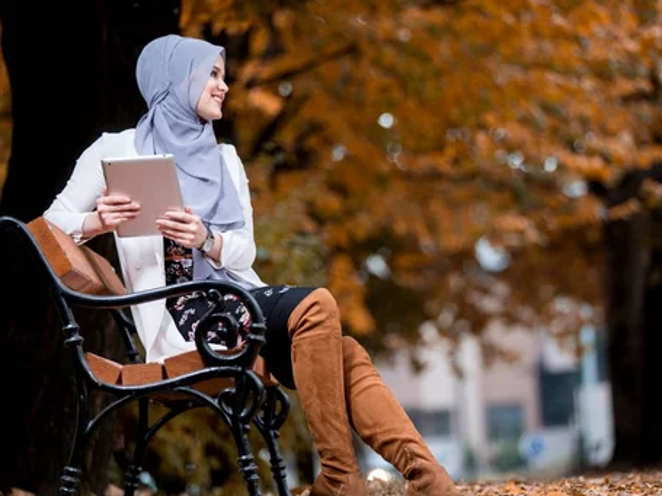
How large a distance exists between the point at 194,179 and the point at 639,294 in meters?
20.9

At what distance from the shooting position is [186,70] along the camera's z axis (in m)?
8.70

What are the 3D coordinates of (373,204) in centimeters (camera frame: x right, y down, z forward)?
(51, -53, 2938)

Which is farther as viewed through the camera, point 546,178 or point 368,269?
point 368,269

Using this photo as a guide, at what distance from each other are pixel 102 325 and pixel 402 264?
80.4 ft

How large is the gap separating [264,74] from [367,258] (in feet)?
41.1

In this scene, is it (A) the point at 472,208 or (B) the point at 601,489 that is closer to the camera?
(B) the point at 601,489

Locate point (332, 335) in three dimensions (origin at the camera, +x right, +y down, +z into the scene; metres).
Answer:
(0.00, 0.29, 8.15)

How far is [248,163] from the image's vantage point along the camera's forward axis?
20.2m

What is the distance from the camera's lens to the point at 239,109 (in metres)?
22.0

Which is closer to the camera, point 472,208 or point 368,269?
point 472,208

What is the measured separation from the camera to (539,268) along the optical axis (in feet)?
128

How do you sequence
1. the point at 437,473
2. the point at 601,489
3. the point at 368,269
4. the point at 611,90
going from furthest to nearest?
1. the point at 368,269
2. the point at 611,90
3. the point at 601,489
4. the point at 437,473

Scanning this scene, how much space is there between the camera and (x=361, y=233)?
3033 centimetres

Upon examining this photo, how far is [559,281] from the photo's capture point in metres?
39.9

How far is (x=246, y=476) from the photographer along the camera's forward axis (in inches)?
316

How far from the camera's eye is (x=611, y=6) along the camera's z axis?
20187 millimetres

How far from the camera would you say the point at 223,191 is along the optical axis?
880 centimetres

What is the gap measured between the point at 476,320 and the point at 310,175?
1609 cm

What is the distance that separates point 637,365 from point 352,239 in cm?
680

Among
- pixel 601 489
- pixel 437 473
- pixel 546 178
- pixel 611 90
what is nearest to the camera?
pixel 437 473

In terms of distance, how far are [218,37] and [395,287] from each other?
788 inches

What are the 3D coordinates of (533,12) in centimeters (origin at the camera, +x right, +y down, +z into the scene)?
(167, -194, 2006)
